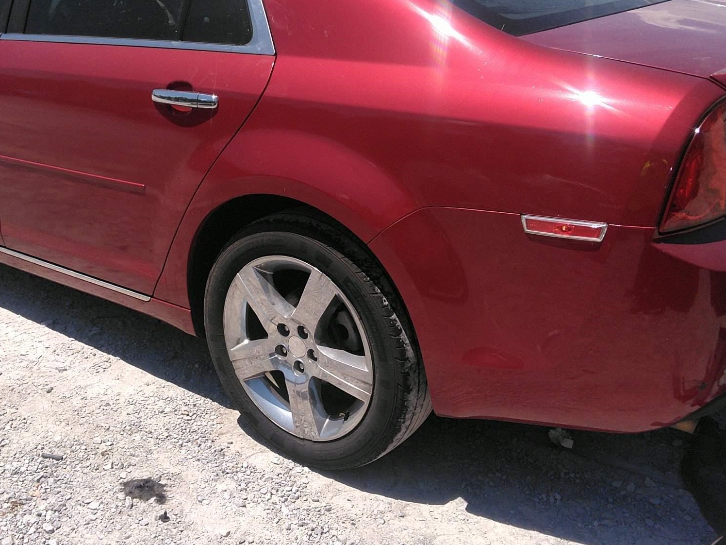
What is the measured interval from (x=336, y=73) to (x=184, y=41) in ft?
2.10

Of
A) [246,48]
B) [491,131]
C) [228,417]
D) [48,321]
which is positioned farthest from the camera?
[48,321]

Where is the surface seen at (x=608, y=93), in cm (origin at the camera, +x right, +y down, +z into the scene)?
(58, -43, 221)

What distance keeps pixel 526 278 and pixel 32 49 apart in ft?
6.70

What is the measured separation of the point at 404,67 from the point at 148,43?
3.30ft

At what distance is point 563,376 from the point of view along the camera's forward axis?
7.87ft

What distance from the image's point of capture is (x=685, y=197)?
2.18m

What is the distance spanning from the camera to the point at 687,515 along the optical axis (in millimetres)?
2788

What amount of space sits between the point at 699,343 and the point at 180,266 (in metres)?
1.60

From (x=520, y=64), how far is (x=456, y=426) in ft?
4.52

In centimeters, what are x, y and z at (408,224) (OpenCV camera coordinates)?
(12, -13, 243)

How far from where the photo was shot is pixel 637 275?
2202 millimetres

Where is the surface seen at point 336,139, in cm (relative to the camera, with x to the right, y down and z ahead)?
(-7, -36, 252)

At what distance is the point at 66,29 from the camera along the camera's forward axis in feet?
10.6

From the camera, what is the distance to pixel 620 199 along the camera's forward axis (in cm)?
217

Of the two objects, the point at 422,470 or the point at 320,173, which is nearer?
the point at 320,173

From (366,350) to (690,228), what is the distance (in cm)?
93

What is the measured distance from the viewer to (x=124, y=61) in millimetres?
3000

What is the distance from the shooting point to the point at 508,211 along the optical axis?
229cm

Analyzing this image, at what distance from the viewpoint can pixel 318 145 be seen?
2.55 meters

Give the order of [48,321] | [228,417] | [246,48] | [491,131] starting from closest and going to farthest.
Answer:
[491,131], [246,48], [228,417], [48,321]

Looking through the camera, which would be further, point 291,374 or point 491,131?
point 291,374

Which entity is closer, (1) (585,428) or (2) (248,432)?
(1) (585,428)
